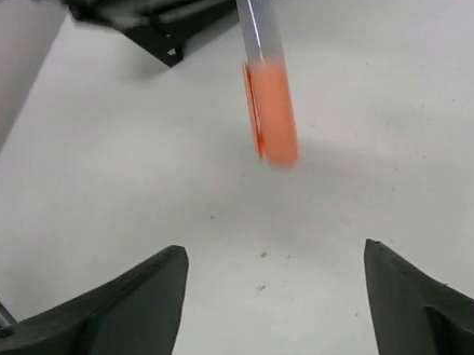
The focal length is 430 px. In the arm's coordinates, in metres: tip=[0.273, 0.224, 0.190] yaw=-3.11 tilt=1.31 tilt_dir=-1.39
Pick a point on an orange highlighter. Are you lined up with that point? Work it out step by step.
Orange highlighter: at (270, 105)
Where the gripper would land if lowered straight down: (409, 308)
Gap right in the image ≈ -0.004 m
Gap up in the image ≈ 0.064 m
Image right, in the arm's axes = (cos(yaw), sin(yaw)) = (cos(-3.11), sin(-3.11)) = (-1.000, -0.032)
Image up, in the arm's axes = (-sin(yaw), cos(yaw)) = (0.032, -1.000)
Move = gap right × image right + gap up × image up = -0.004 × (-1.000, -0.032) + 0.064 × (0.032, -1.000) = (0.006, -0.064) m
New position = tip + move = (0.273, 0.224) + (0.006, -0.064) = (0.279, 0.160) m
Distance to move = √(0.006² + (-0.064)²) = 0.064 m
Lined up (within 0.02 m)? 0.064 ≥ 0.02, so no
